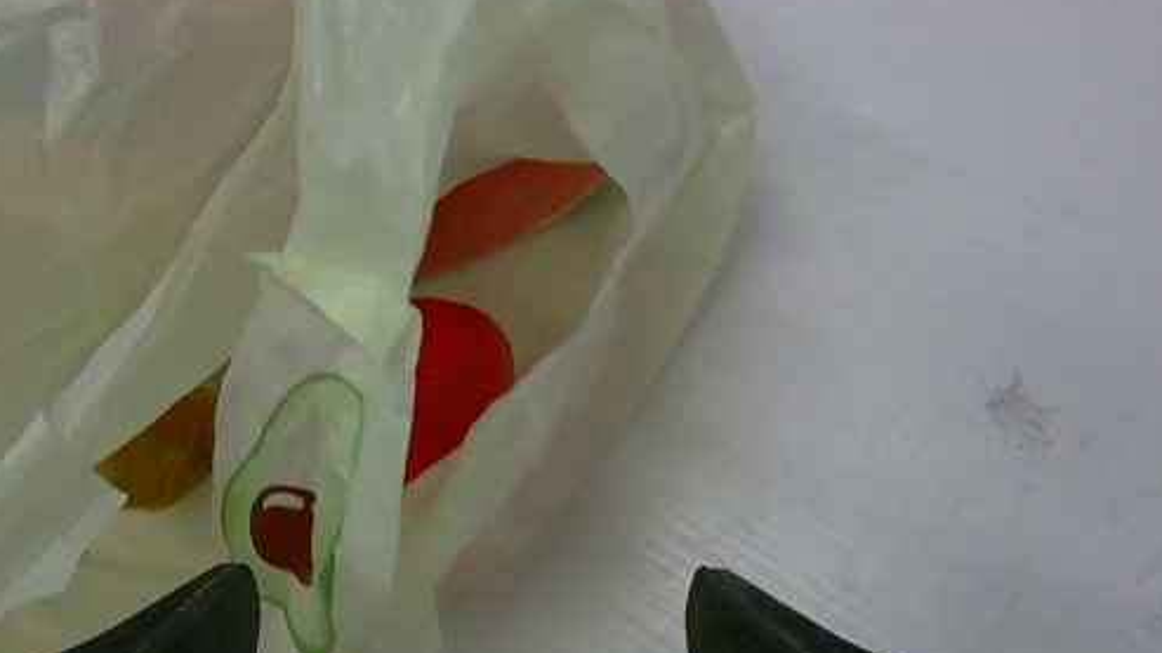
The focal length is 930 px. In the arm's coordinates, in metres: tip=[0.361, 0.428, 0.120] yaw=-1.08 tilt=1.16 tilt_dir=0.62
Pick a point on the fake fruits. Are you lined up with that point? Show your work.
Fake fruits: at (458, 366)
Spot straight below the gripper: (586, 645)
Error right in the picture: about -0.021 m
Error up in the picture: about 0.063 m
Picture right, in the arm's axes = (cos(yaw), sin(yaw)) = (cos(-1.08), sin(-1.08)) = (0.471, -0.882)
Picture up, in the arm's axes = (-sin(yaw), cos(yaw)) = (0.882, 0.471)
Move = error right * picture right + error up * picture up = -0.021 * (0.471, -0.882) + 0.063 * (0.882, 0.471) = (0.046, 0.048) m
Target = tip + move = (0.361, 0.428) + (0.046, 0.048) = (0.407, 0.476) m
Distance to move = sqrt(0.046^2 + 0.048^2) = 0.066 m
Lined up (within 0.02 m)? 0.066 >= 0.02, so no
